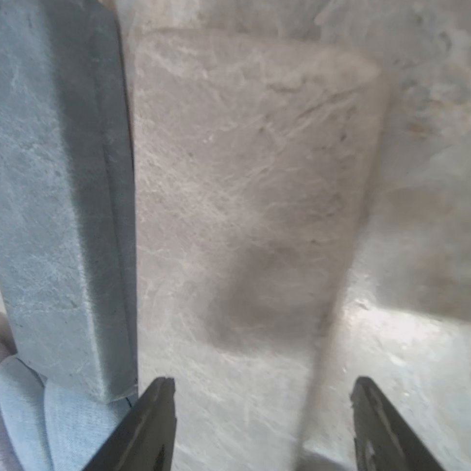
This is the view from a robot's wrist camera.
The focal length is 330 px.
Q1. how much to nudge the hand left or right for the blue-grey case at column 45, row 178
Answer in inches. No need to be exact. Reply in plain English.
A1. Measured left/right from the fingertips, the blue-grey case at column 45, row 178 sits 3 inches to the left.

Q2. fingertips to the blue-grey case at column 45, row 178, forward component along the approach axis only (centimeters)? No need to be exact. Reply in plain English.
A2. In the pointing direction, the distance still to close between the jaws and the blue-grey case at column 45, row 178 is 5 centimeters.

